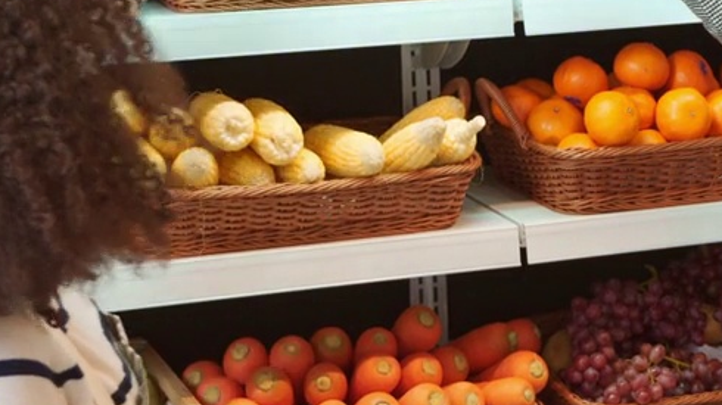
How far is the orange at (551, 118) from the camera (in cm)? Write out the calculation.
Endpoints: (526, 120), (583, 120)
True size ≈ 9.5 cm
Size in pixels = 583 - 526 = 57 px
Focal length ≈ 1750 px
Distance from the camera = focal length × true size / size in pixels = 1750 × 9.5 / 57 = 291.7 cm
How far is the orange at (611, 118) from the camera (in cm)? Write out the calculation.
Endpoints: (610, 90), (610, 147)
True size ≈ 9.2 cm
Size in pixels = 147 - 90 = 57 px
Distance from the camera = focal length × true size / size in pixels = 1750 × 9.2 / 57 = 282.5 cm
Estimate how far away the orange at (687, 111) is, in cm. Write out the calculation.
Endpoints: (655, 115), (712, 115)
True size ≈ 9.5 cm
Size in pixels = 712 - 655 = 57 px
Distance from the camera = focal length × true size / size in pixels = 1750 × 9.5 / 57 = 291.7 cm
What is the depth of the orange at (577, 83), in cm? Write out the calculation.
Endpoints: (552, 80), (609, 80)
True size ≈ 9.7 cm
Size in pixels = 609 - 552 = 57 px
Distance from the camera = focal length × true size / size in pixels = 1750 × 9.7 / 57 = 297.8 cm
